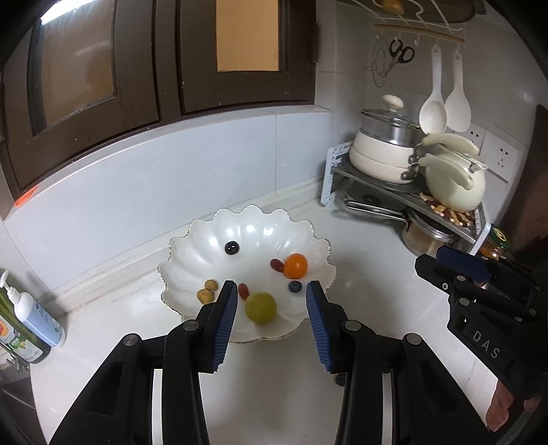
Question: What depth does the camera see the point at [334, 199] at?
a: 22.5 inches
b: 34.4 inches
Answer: a

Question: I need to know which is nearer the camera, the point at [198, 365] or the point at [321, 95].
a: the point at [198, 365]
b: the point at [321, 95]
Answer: a

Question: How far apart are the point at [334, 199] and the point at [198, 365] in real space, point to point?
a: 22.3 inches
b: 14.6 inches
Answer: a

